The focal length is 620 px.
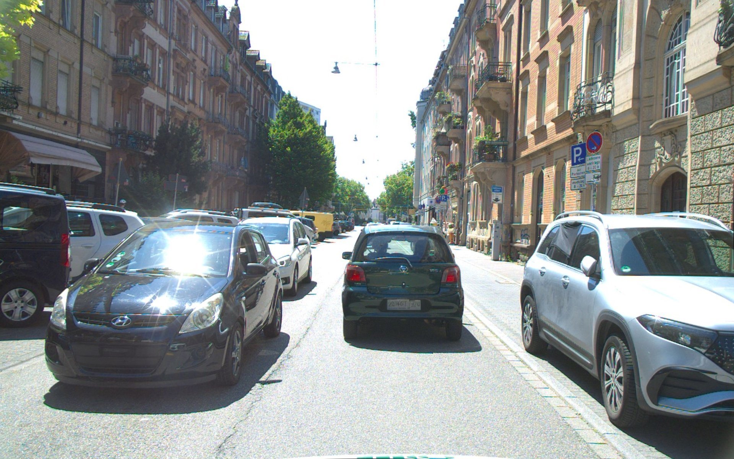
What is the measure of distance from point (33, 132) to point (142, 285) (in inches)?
886

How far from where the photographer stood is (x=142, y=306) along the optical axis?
5.63 m

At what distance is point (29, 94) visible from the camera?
24.5 metres

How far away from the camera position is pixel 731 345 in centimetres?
434

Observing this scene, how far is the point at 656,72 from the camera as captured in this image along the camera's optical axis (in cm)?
1400

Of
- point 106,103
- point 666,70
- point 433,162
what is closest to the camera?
point 666,70

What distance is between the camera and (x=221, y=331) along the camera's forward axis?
554 centimetres

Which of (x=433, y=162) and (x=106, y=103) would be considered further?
(x=433, y=162)

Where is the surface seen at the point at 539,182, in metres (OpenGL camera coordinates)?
(6.55, 1.62, -24.23)

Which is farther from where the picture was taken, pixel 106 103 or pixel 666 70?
pixel 106 103

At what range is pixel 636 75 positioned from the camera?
570 inches

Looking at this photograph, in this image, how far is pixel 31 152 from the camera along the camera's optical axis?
2270cm

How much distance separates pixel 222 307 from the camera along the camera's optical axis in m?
5.60

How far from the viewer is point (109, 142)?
3169cm

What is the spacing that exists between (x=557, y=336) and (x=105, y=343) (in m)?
4.53

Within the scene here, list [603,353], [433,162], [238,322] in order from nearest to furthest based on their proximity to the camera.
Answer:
[603,353] → [238,322] → [433,162]

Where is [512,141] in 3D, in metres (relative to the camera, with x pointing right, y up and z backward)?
(6.25, 3.59, -27.70)

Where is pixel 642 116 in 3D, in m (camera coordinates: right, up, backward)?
(6.22, 2.40, -14.26)

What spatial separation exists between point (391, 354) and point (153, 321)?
2846 mm

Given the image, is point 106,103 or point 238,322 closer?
point 238,322

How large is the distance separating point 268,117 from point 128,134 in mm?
45167

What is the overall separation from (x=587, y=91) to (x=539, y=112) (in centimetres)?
586

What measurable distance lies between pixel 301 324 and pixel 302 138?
53312mm
